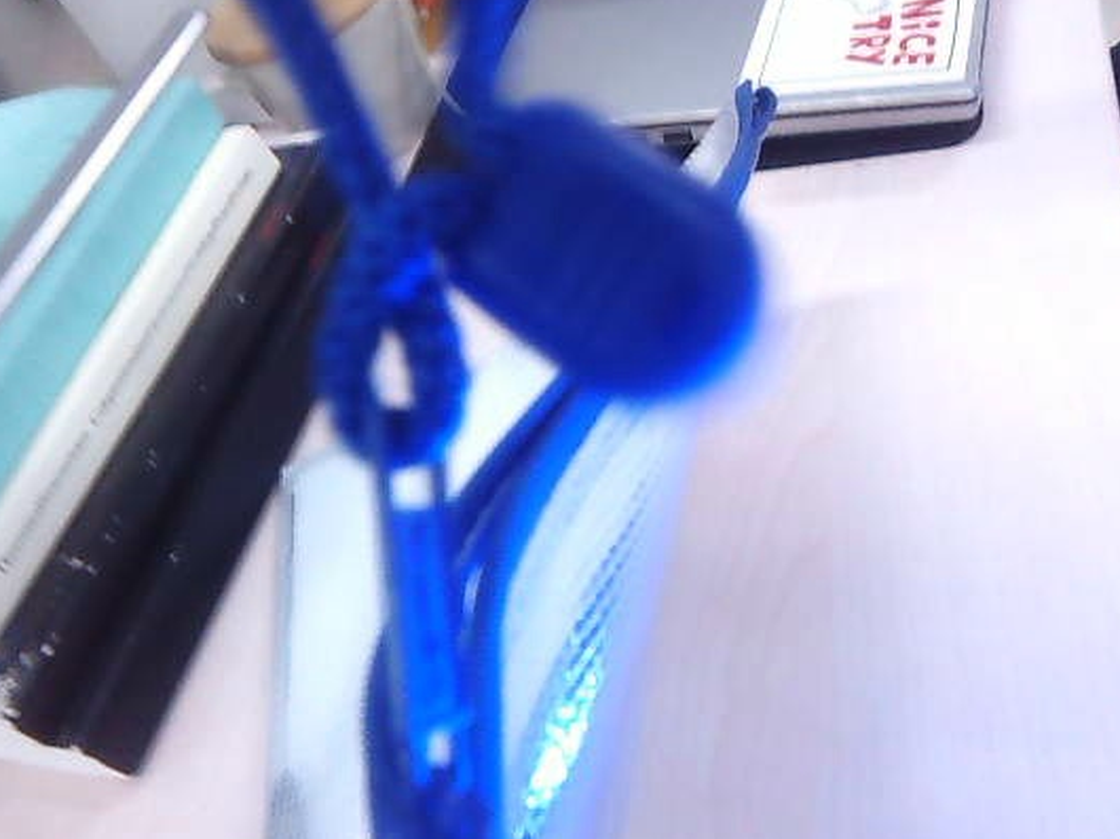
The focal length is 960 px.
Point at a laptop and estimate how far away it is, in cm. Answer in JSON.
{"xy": [869, 70], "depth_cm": 38.7}
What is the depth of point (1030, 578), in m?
0.27
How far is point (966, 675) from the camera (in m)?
0.26
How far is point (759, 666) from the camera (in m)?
0.28
